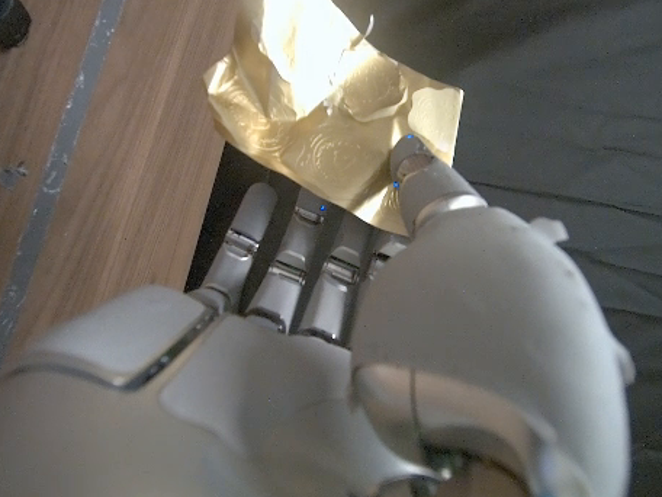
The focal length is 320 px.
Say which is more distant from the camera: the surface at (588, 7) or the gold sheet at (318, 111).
That's the surface at (588, 7).
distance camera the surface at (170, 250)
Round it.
It's about 47 cm away.
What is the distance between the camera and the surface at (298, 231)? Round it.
Around 13 cm.
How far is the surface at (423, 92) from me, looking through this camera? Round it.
14 cm, roughly.
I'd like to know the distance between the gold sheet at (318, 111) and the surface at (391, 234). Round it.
5 cm or so.
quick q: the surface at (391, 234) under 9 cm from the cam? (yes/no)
no
